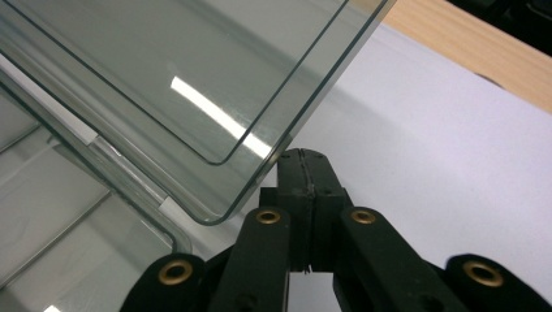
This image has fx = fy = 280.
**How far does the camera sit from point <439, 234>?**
Somewhere near 12.4 cm.

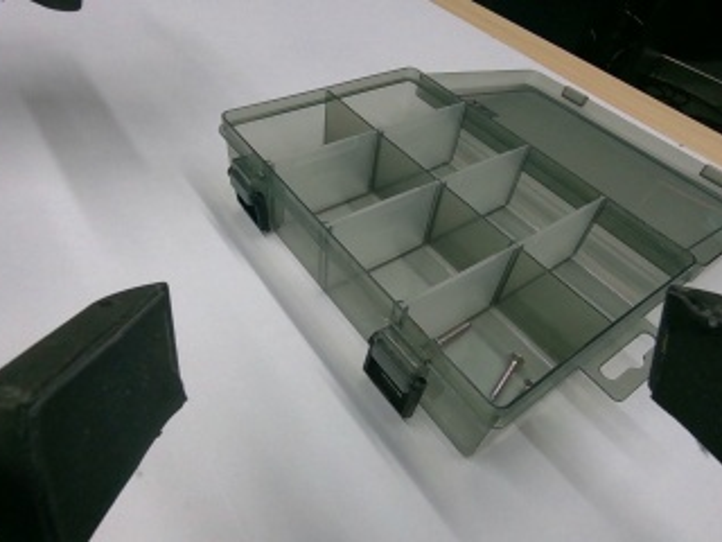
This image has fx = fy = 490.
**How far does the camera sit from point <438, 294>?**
Somewhere near 18.5 cm.

